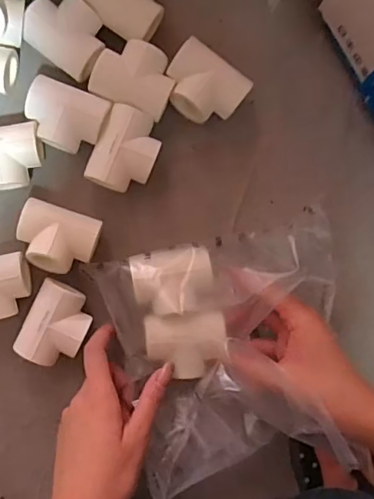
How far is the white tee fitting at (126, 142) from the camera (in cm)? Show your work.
Endpoints: (143, 112), (109, 189)
Actual size ≈ 6.8 cm
Size in the image = √((143 - 109)² + (189 - 112)²) = 84 px
Focal length ≈ 520 px
Depth = focal length × actual size / size in the image = 520 × 6.8 / 84 = 42.1 cm
